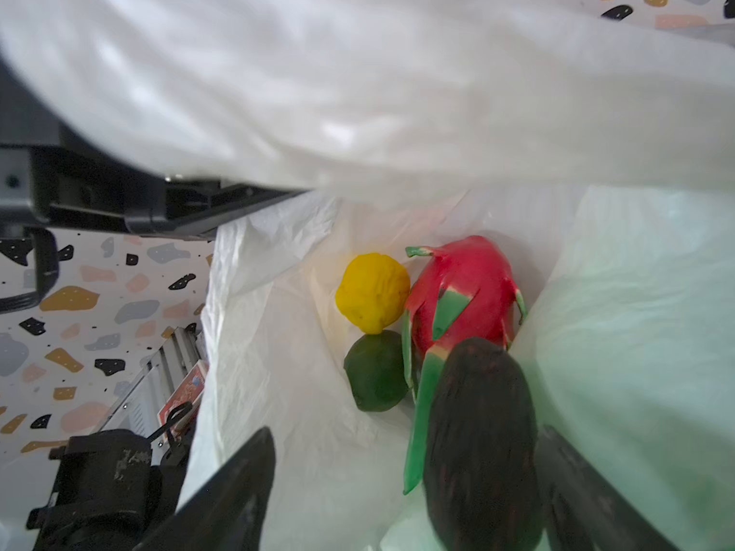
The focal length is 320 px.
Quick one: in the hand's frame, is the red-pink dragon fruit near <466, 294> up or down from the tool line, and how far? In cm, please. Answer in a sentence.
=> The up/down offset of the red-pink dragon fruit near <466, 294> from the tool axis, in the tool frame, is 4.6 cm down.
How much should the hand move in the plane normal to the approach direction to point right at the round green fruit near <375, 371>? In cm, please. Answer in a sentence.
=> The sideways and vertical offset from the gripper's axis to the round green fruit near <375, 371> is 2.3 cm left and 11.7 cm down.
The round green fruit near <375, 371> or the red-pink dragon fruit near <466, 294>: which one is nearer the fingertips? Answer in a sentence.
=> The answer is the red-pink dragon fruit.
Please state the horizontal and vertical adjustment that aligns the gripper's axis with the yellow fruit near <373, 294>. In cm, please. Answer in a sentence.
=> The sideways and vertical offset from the gripper's axis to the yellow fruit near <373, 294> is 2.6 cm left and 6.8 cm down.
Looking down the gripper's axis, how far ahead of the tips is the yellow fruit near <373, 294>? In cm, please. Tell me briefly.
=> About 18.2 cm.
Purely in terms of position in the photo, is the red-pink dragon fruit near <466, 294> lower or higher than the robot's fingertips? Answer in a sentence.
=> The red-pink dragon fruit near <466, 294> is higher in the photo.
